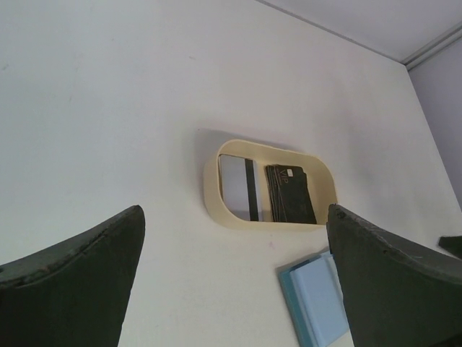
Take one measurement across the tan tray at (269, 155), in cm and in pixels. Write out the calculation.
Real span ~ 11.0 cm
Edges: (269, 229), (271, 147)
Apparent span = sqrt((271 - 269)**2 + (229 - 147)**2) = 82 px
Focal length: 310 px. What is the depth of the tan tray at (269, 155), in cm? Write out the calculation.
Distance = focal length * real span / apparent span = 310 * 11.0 / 82 = 41.6 cm
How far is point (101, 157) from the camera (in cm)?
32.3
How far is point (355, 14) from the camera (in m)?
0.660
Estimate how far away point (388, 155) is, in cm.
63.1
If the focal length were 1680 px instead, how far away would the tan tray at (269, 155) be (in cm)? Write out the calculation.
Distance = focal length * real span / apparent span = 1680 * 11.0 / 82 = 225.4 cm
